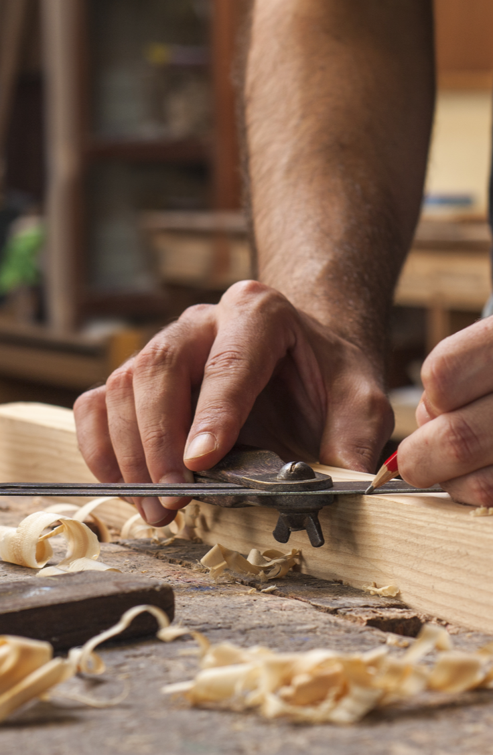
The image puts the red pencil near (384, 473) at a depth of 62.6 cm.
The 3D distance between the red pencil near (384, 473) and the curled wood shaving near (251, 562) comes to 8.6 cm.
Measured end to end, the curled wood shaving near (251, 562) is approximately 5.0 cm.
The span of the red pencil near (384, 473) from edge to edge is 0.8 cm.
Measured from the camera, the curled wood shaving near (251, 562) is 65.9 cm away.
